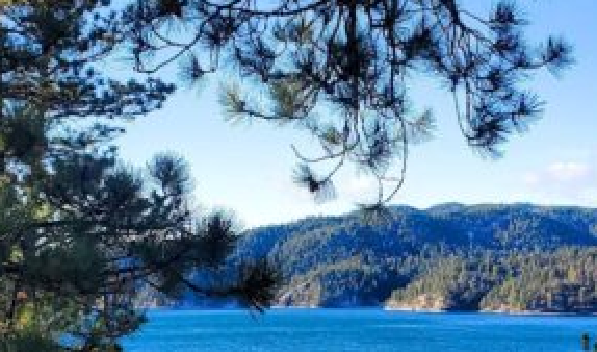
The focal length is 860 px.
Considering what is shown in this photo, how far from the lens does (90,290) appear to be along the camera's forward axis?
471 cm

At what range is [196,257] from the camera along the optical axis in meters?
4.70

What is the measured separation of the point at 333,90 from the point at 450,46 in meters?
0.47

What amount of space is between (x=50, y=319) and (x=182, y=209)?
4385 millimetres

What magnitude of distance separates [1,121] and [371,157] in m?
2.49

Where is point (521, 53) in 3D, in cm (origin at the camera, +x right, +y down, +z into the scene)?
(86, -47, 328)

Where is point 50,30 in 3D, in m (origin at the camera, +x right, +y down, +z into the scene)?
(-1.48, -0.88, 5.18)

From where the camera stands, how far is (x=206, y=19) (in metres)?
3.09

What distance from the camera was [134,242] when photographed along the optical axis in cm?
482

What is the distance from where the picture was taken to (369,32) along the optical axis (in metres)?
3.17

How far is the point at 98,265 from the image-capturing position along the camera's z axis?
470cm

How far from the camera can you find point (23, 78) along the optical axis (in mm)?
7487

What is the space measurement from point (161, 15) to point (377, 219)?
3.93ft

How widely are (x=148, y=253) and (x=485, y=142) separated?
2.15 meters

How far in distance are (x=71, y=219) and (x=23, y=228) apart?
0.94 feet

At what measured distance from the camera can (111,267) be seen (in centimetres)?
491

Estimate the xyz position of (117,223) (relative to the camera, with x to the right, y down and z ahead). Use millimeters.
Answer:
(-1012, 267, 4837)

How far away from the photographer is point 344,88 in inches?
129
